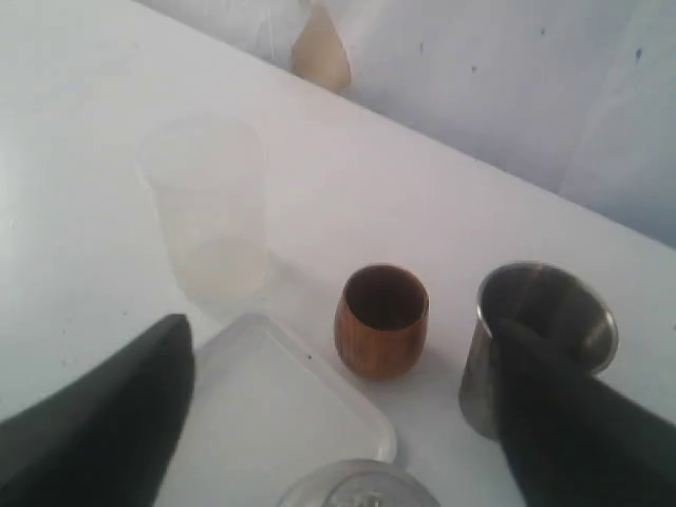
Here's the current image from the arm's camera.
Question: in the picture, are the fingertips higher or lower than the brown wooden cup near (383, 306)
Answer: In the picture, the fingertips appear lower than the brown wooden cup near (383, 306).

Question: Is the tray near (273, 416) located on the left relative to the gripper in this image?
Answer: Yes

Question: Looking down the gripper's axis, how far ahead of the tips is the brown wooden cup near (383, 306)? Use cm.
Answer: 29.5 centimeters in the pointing direction.

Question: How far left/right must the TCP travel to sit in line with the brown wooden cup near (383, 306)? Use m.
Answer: Just about 0.024 meters right.

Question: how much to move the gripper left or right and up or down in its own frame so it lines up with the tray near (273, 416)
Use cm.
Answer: Shift 6.3 centimeters left and 20.6 centimeters down.

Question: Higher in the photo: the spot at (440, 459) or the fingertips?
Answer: The fingertips are higher in the photo.

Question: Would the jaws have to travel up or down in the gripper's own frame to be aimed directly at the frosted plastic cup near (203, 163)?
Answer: It's down.

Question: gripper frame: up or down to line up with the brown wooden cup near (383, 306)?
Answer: The gripper should go down.

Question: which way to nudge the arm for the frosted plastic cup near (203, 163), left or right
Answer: The answer is left.

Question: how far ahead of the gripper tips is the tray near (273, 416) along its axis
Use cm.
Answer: The tray near (273, 416) is 23.8 centimeters ahead.

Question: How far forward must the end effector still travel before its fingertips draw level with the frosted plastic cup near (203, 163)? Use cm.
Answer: Around 35.1 centimeters forward.

